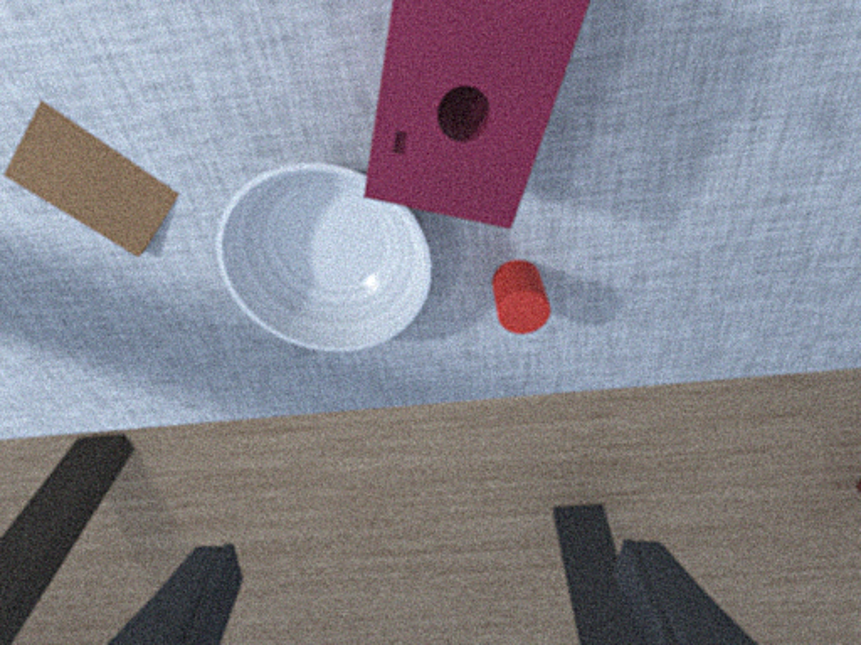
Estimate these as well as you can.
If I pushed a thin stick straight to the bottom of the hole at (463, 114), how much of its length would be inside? 2.7 cm.
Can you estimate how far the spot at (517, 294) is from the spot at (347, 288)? 11.0 cm.
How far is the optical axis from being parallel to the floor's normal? 36°.
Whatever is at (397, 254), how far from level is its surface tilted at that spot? 41°.
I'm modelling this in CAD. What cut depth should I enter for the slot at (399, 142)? 0.3 cm.
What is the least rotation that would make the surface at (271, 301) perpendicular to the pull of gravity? 60°.
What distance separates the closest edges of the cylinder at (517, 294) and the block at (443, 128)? 5.6 cm.
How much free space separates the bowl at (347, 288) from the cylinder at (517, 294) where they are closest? 4.2 cm.
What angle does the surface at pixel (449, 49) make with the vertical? 90°.
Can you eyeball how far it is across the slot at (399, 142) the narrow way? 0.5 cm.
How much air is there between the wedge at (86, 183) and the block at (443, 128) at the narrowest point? 12.1 cm.
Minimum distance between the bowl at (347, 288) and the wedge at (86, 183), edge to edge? 4.6 cm.
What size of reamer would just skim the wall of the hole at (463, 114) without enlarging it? 2.1 cm.
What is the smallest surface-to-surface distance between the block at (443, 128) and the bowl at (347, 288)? 0.4 cm.
